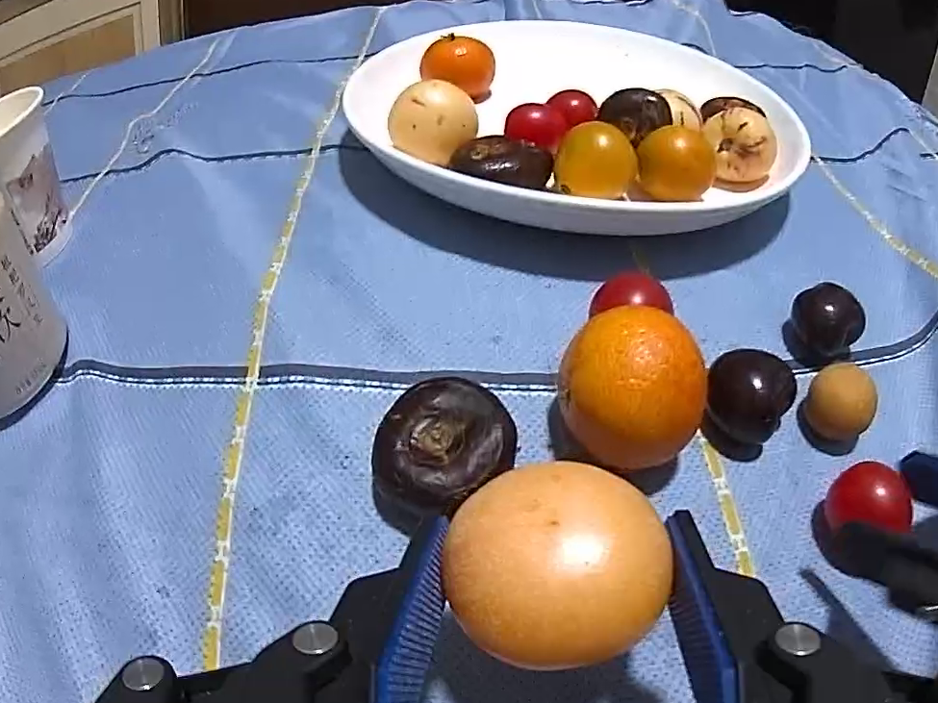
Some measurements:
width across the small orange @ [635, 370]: 0.041 m.
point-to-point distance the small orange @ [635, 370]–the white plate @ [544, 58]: 0.306 m.
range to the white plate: 0.366 m.
